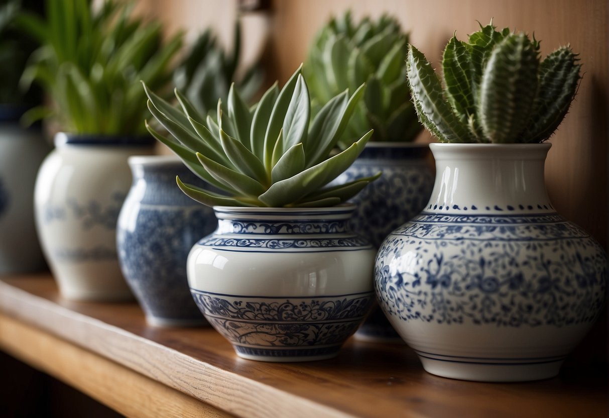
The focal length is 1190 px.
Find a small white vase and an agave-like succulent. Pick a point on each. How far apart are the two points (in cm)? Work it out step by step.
Small white vase: at (283, 280), depth ≈ 90.2 cm
Agave-like succulent: at (263, 147), depth ≈ 95.3 cm
Offset across the image ≈ 10.5 cm
Depth offset = 95.3 - 90.2 = 5.1 cm
Distance = √(offset across the image² + depth offset²) = √(10.5² + 5.1²) = 11.7 cm
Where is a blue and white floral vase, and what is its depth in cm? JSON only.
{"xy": [491, 269], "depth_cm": 82.7}
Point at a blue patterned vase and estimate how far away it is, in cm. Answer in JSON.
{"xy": [389, 206], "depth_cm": 100.7}
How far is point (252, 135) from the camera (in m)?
0.949
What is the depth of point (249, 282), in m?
0.903
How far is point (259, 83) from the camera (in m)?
1.331
